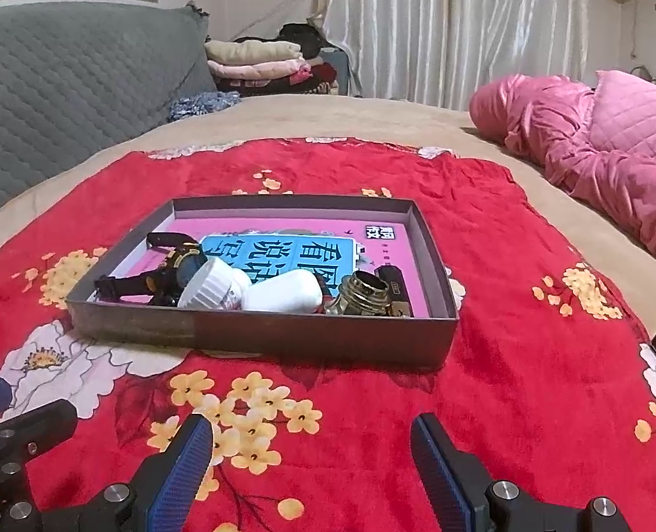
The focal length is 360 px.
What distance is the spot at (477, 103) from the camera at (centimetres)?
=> 102.4
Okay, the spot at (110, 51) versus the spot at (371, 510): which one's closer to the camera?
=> spot at (371, 510)
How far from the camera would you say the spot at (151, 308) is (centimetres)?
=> 22.9
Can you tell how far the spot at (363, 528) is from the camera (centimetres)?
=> 14.0
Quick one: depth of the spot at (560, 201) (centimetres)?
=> 61.8
